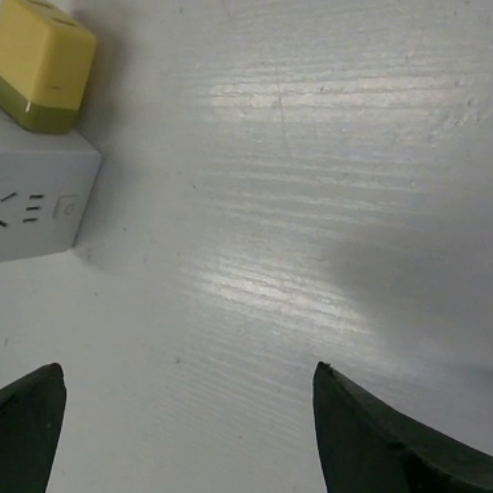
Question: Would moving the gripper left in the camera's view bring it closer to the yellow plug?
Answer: yes

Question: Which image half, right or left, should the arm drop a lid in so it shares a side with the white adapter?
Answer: left

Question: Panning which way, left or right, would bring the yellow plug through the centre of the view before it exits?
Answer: left

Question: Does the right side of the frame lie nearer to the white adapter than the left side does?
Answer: no

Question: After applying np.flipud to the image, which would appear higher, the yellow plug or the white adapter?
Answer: the white adapter

